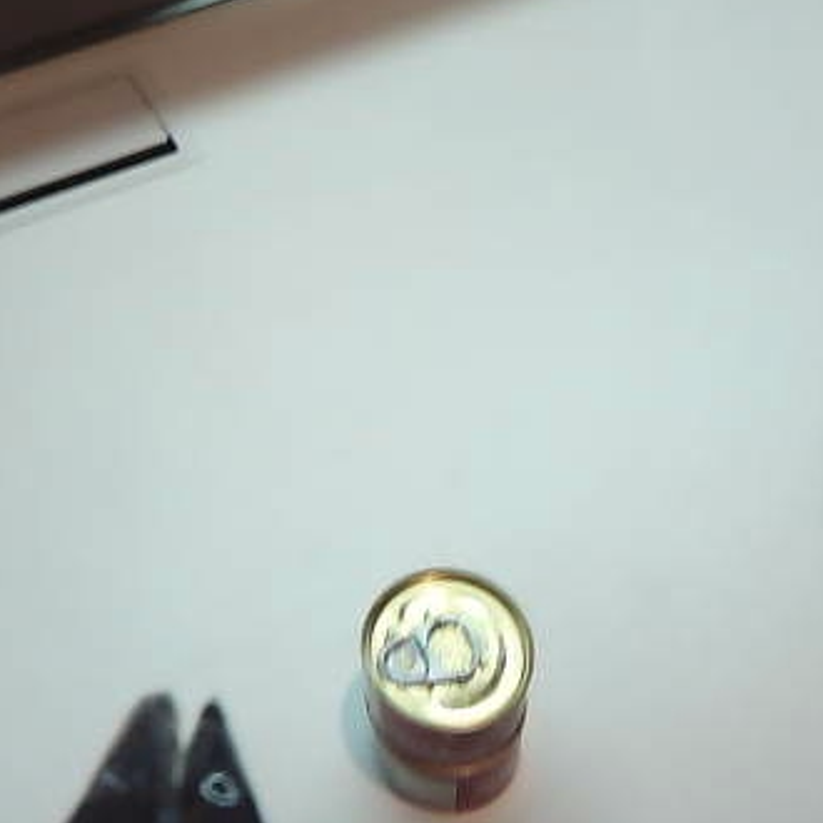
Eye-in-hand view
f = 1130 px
1. How long does the can measure from end to end? Reply in plain English.
I'd put the can at 3.3 in.
2. For my lab report, what is the width of the can? Reply in plain English.
Around 2.0 in, I'd say.
3. What's the camera depth reading for the can? Reply in plain English.
Roughly 14.3 in.
